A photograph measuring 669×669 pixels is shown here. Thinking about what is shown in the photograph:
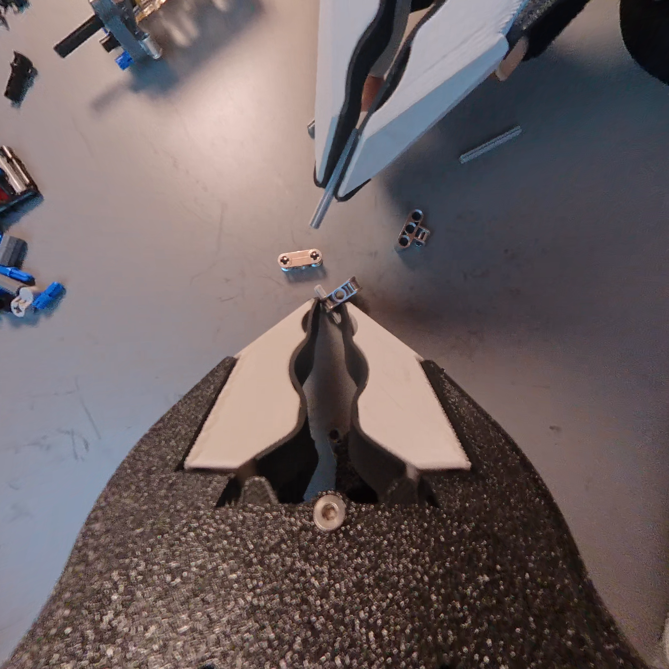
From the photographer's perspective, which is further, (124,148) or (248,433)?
(124,148)

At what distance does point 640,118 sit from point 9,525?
1.366ft

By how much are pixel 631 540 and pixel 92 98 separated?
384 mm

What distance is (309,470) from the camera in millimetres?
150

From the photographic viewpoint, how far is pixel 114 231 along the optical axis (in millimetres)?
155

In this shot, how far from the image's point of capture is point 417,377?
8.9 centimetres

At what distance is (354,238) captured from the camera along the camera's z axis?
159 mm

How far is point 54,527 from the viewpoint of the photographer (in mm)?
144

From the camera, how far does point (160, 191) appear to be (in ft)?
0.517

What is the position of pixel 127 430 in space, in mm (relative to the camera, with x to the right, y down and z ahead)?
(-110, 51, 149)

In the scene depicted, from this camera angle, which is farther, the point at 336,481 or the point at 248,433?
the point at 336,481

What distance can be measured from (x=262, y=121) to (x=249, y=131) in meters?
0.010

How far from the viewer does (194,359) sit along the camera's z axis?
153 mm

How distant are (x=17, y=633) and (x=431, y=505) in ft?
0.741

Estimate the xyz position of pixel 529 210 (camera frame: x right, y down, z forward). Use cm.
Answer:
(11.3, -7.2, 16.2)

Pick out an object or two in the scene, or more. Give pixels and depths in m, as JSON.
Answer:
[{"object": "grey three-hole connector", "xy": [412, 233], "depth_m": 0.152}, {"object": "flat grey two-hole link", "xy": [300, 260], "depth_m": 0.150}, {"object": "small grey cross-shaped connector", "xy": [339, 294], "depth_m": 0.153}, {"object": "loose axle", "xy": [490, 145], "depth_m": 0.161}]

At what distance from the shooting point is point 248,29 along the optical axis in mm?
164

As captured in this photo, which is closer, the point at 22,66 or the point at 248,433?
the point at 248,433
